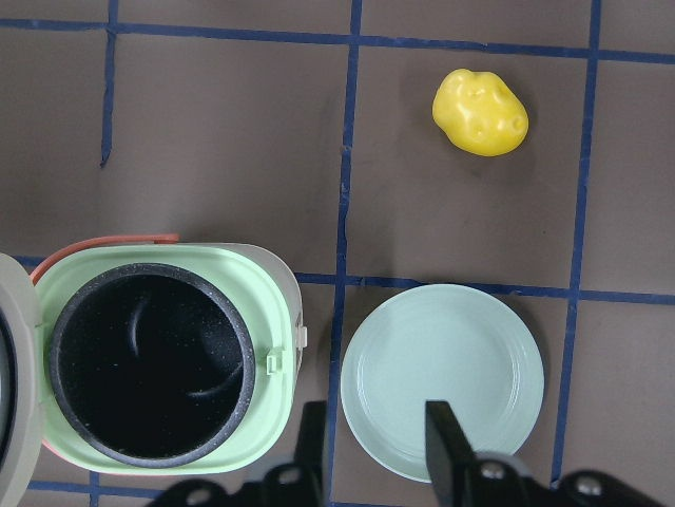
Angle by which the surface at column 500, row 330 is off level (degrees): 20
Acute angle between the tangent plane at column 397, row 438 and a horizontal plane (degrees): 7
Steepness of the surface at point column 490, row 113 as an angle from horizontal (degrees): 5
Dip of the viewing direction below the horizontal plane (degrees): 86
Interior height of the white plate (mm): 14
